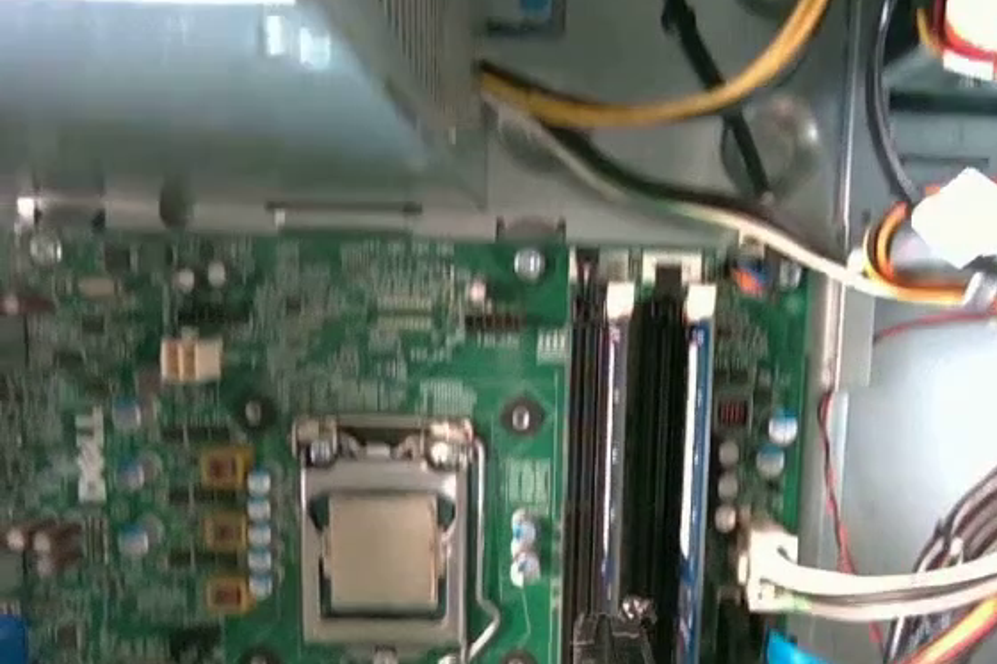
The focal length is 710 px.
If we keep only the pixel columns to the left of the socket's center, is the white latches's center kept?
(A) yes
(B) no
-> B
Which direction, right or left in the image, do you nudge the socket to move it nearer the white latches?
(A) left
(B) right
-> B
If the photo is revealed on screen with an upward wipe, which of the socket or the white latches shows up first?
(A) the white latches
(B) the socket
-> B
